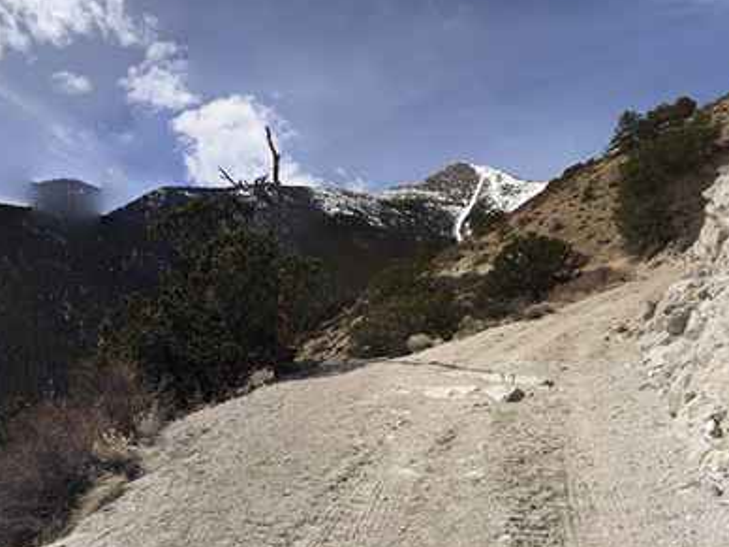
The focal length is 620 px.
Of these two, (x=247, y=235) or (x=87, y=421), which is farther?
(x=247, y=235)

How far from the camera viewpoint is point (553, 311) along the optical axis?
58.7 feet

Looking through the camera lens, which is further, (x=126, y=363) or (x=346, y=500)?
(x=126, y=363)

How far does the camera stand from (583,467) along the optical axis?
672 cm

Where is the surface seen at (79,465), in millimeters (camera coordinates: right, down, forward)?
(-3843, 2602, 8288)

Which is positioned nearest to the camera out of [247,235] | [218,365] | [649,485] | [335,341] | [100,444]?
[649,485]

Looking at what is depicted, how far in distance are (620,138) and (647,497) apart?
37289 mm

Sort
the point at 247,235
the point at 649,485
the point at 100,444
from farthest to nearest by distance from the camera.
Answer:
the point at 247,235, the point at 100,444, the point at 649,485

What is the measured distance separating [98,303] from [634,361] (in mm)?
70057

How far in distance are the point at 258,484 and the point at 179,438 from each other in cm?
296

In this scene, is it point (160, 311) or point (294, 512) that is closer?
point (294, 512)

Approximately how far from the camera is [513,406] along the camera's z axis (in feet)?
29.2

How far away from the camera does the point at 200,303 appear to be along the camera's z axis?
48.5 ft

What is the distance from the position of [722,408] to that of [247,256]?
11.6 metres

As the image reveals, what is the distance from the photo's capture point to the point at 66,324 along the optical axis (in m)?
67.5

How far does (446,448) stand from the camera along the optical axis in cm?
745

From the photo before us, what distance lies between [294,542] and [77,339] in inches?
2615

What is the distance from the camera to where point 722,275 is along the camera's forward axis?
31.2 feet

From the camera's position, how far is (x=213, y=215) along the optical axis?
25.4 metres

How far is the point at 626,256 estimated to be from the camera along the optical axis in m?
22.4

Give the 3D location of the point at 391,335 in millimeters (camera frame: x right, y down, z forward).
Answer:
(830, 1921, 18693)

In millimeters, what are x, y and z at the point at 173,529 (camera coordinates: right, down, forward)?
(-1907, 2565, 6108)

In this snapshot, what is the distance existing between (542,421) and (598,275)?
45.5 feet
